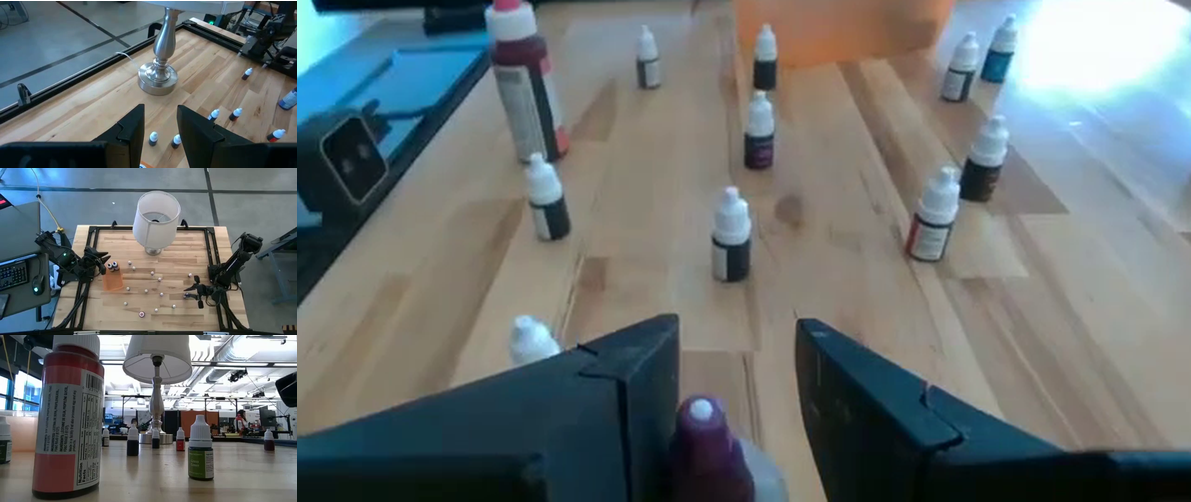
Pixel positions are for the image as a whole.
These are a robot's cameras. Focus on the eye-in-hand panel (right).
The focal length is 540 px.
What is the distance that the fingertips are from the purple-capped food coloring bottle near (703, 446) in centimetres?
About 3.1 cm.
